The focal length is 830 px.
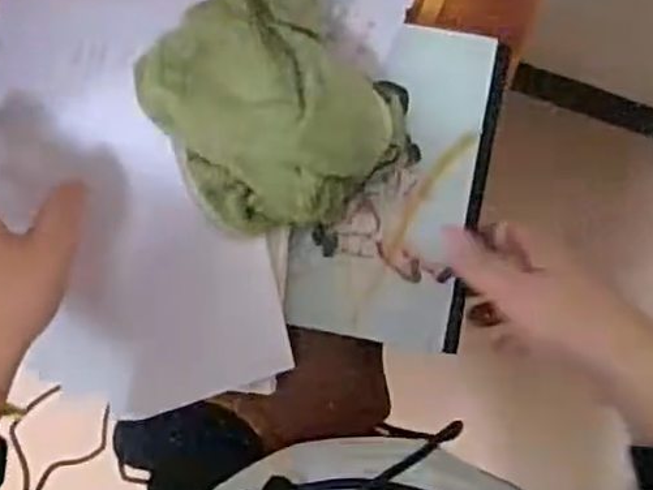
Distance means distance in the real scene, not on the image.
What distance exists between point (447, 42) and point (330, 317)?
0.601 ft

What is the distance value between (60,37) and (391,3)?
0.688 ft

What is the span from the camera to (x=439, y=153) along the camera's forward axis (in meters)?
0.50

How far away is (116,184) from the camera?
1.666ft

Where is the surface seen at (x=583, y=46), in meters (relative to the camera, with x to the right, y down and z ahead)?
(0.357, -0.277, 1.147)

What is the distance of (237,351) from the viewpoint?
0.48 m

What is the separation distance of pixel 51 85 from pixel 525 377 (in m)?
0.34

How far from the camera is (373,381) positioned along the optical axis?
53.5 centimetres

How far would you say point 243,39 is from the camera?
0.45m

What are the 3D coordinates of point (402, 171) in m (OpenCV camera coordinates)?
(0.046, -0.045, 0.505)

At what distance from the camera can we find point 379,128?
1.569 feet

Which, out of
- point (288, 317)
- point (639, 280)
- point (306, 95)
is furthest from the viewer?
point (639, 280)

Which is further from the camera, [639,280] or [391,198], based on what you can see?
[639,280]

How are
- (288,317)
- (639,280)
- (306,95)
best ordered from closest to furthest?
1. (306,95)
2. (288,317)
3. (639,280)

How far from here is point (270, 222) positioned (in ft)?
1.56

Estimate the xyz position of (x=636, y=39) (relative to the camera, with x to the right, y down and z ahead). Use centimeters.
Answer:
(41.4, -27.4, 110.1)

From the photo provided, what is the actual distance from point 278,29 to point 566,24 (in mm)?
779

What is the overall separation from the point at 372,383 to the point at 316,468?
81 millimetres

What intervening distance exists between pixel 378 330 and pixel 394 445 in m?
0.07

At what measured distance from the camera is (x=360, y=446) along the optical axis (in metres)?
0.49

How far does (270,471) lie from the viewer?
0.47m

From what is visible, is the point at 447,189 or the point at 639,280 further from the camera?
the point at 639,280

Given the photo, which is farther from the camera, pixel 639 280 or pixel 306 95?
pixel 639 280
